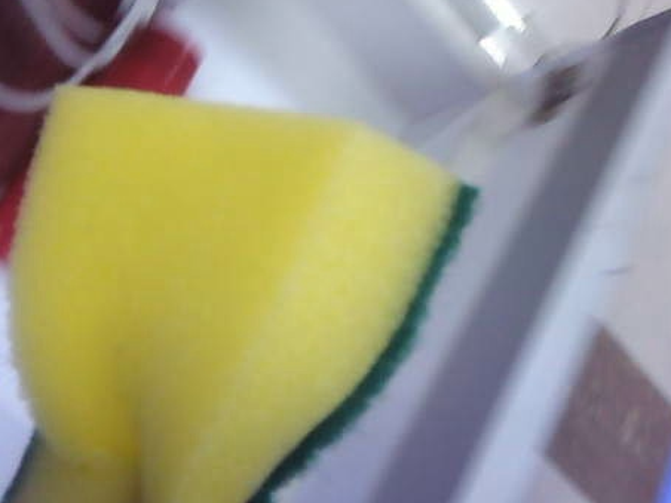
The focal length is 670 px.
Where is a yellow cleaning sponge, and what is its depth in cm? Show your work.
Location: (221, 263)
Opposite edges: (102, 463), (276, 114)
Apparent size = sqrt((276 - 102)**2 + (463 - 114)**2) = 390 px
Real size ~ 5.4 cm
Depth = focal length * real size / apparent size = 670 * 5.4 / 390 = 9.3 cm
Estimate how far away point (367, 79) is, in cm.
37.7
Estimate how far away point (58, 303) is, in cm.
10.4
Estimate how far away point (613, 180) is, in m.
0.26
